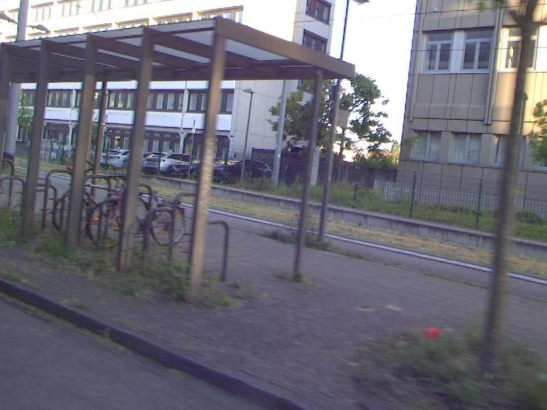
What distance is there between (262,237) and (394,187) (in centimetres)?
1861

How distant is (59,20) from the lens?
202 feet

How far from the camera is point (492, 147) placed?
90.4 ft

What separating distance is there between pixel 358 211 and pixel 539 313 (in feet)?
47.9

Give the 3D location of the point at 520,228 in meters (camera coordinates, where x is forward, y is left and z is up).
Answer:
(3.97, -1.77, -0.16)

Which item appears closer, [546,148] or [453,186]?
[546,148]

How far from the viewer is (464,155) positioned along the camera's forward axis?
2899 cm

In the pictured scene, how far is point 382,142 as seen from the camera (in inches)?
1187

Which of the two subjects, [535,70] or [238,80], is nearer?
[535,70]

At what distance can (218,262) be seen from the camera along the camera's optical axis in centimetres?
791

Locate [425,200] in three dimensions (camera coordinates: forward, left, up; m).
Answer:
(26.96, -7.39, 0.22)

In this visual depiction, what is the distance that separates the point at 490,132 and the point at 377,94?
19.5ft

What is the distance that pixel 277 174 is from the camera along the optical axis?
28.2m

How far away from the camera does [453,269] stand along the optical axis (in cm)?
935

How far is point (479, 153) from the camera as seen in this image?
1110 inches

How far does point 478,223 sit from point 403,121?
36.4ft

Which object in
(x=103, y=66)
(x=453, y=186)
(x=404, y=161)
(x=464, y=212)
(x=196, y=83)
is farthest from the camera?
(x=404, y=161)

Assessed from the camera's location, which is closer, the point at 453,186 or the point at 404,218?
the point at 404,218

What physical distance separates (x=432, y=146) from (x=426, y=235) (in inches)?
531

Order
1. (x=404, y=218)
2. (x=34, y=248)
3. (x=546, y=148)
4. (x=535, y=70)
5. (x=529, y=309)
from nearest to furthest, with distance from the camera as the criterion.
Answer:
(x=535, y=70)
(x=529, y=309)
(x=34, y=248)
(x=546, y=148)
(x=404, y=218)

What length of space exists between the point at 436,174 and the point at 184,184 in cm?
1329

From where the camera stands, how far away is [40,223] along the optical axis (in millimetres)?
9704

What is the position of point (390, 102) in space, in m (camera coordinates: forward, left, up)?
(31.83, -6.78, 5.73)
